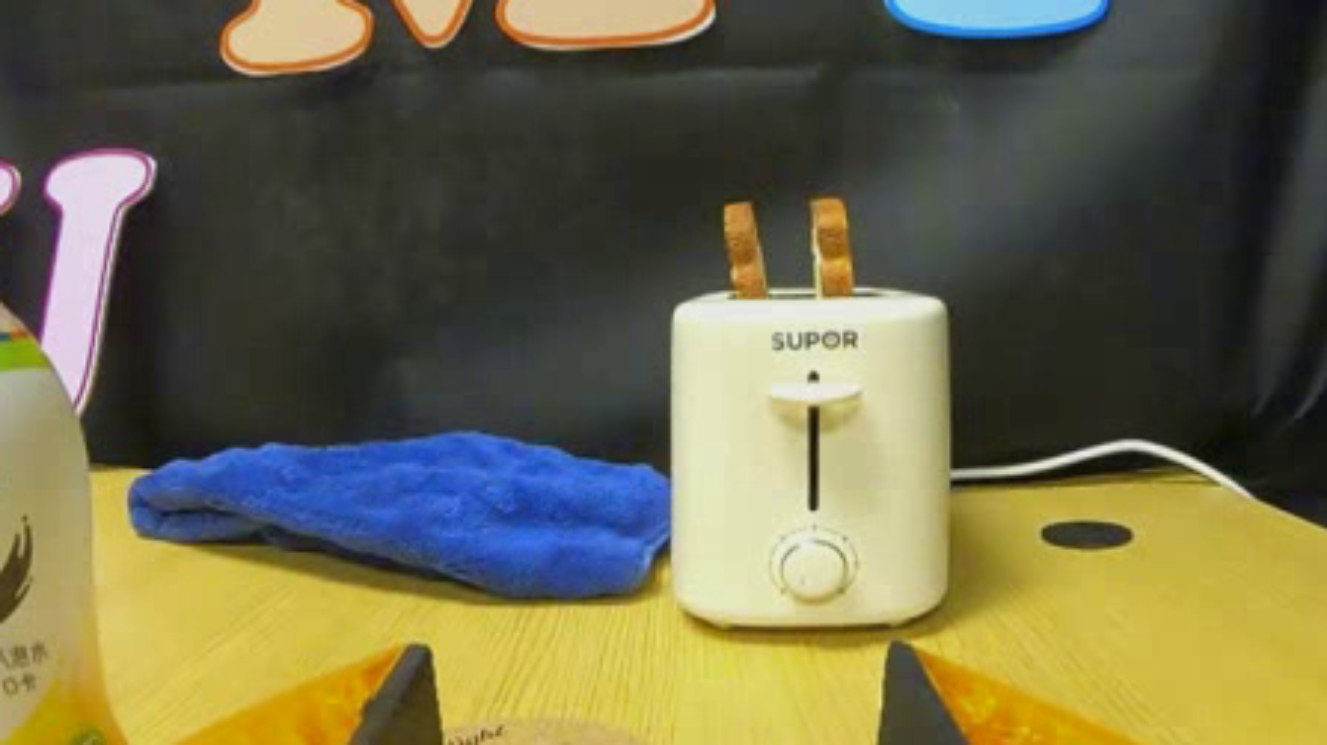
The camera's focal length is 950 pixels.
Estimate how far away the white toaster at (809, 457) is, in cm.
44.6
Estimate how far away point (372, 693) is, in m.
0.128
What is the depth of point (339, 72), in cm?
71.0
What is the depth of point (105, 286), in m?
0.717
